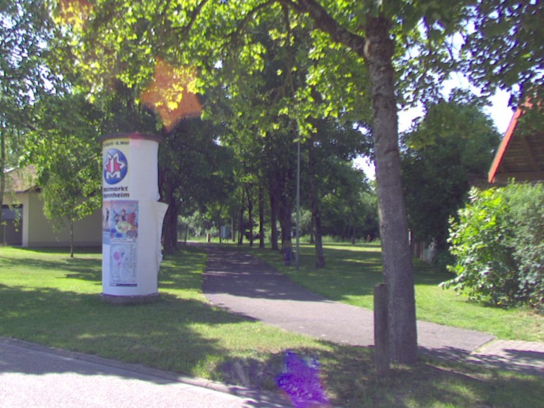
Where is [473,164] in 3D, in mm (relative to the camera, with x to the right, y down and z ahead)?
(6732, -1305, 21488)

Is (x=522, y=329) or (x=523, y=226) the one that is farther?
(x=523, y=226)

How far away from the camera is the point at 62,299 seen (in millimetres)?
11800

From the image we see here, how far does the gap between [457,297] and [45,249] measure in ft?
82.9

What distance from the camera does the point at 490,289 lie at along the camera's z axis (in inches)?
490

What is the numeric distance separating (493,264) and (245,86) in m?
6.32

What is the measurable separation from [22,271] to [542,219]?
15.6 meters

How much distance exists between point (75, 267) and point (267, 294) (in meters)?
10.8

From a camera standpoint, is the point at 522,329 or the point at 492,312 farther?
the point at 492,312

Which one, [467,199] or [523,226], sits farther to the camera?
[467,199]

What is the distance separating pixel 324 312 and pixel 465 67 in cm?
477

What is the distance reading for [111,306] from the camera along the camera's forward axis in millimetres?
10849

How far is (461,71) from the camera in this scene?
30.3 ft

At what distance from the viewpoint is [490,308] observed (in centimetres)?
1172

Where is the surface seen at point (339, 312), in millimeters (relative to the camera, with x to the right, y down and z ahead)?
(1188, 1972, 11144)

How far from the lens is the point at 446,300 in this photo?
1295 cm

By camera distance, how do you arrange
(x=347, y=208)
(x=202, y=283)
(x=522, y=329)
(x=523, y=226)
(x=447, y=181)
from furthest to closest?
(x=347, y=208) → (x=447, y=181) → (x=202, y=283) → (x=523, y=226) → (x=522, y=329)

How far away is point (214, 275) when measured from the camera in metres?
20.2

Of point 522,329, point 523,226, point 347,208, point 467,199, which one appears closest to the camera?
point 522,329

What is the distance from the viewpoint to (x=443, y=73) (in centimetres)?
929

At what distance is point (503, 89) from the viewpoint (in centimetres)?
900

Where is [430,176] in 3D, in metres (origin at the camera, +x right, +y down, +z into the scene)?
(5.57, -0.97, 22.36)

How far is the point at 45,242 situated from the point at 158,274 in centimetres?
2393
